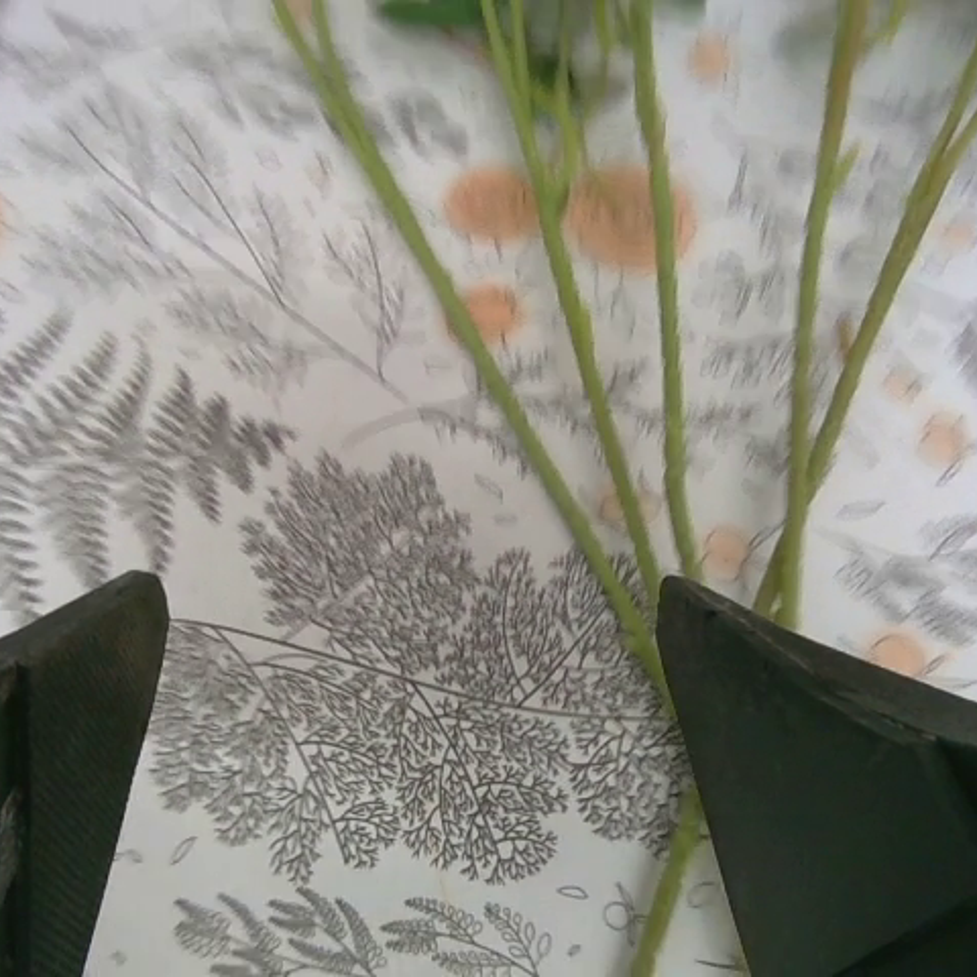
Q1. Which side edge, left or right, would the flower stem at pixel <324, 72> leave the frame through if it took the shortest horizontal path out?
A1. left

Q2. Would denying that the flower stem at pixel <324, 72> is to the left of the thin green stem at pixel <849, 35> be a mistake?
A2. yes

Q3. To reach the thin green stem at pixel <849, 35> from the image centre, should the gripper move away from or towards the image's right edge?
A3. towards

